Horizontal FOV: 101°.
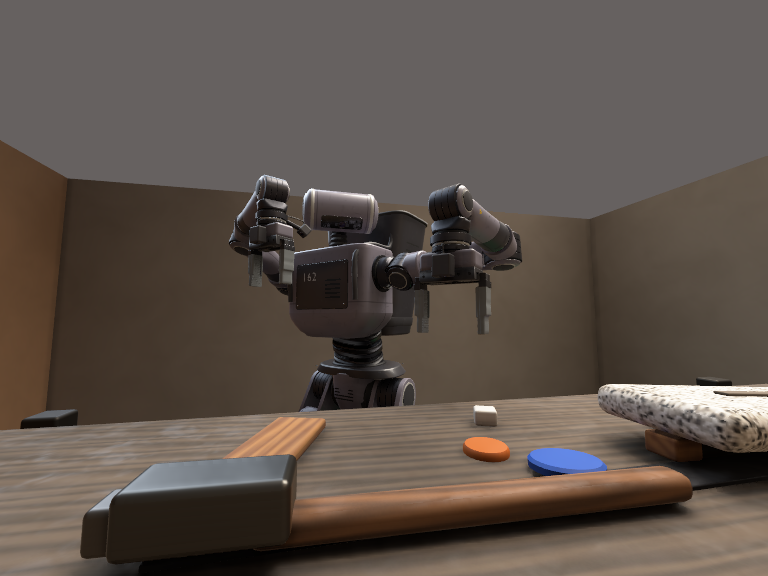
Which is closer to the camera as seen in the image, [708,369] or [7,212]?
[7,212]

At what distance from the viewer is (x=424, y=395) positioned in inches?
104.35

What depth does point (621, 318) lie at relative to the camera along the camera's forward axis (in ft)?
9.246

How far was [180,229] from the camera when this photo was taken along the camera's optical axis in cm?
236.8

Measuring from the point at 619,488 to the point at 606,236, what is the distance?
3309 mm

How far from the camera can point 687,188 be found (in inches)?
92.00

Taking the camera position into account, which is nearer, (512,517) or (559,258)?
(512,517)

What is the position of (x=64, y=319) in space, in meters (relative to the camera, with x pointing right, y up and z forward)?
(-2.165, -0.213, 2.165)

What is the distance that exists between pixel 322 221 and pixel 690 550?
973 mm

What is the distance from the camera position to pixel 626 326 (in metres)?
2.772

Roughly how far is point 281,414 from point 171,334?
2.105m

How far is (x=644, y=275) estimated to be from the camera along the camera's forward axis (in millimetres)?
2629

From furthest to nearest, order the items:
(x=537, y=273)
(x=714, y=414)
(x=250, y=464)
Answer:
1. (x=537, y=273)
2. (x=714, y=414)
3. (x=250, y=464)

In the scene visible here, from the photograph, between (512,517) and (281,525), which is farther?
(512,517)

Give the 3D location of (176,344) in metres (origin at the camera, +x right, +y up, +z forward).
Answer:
(-1.491, -0.406, 2.295)

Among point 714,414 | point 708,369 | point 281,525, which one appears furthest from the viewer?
point 708,369

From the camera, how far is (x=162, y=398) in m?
2.246

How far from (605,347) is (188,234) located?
12.093ft

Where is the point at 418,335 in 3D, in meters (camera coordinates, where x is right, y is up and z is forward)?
(0.290, -0.399, 2.686)

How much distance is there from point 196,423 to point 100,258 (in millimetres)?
2367

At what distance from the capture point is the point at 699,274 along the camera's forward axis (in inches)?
88.72

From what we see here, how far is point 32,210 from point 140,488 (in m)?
2.704

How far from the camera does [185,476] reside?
0.857 ft
